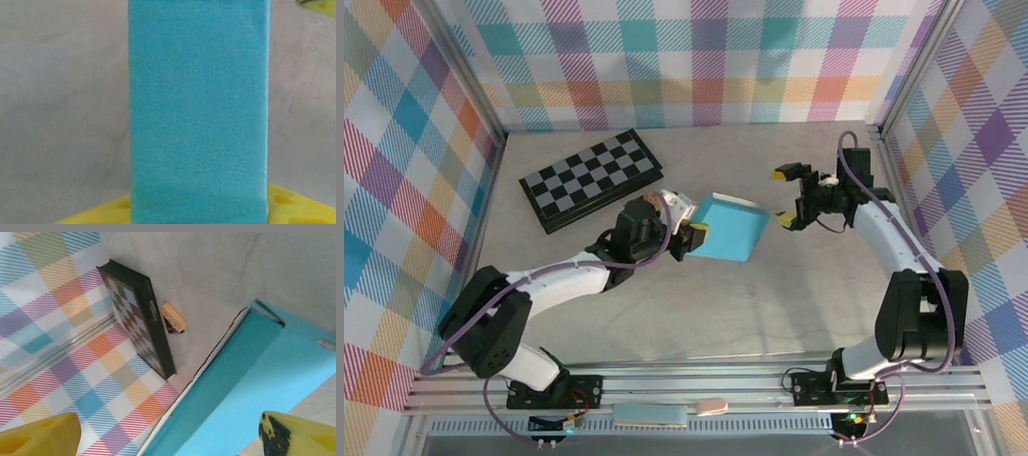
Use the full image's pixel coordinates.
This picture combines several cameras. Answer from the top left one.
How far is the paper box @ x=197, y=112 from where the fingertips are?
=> 4 cm.
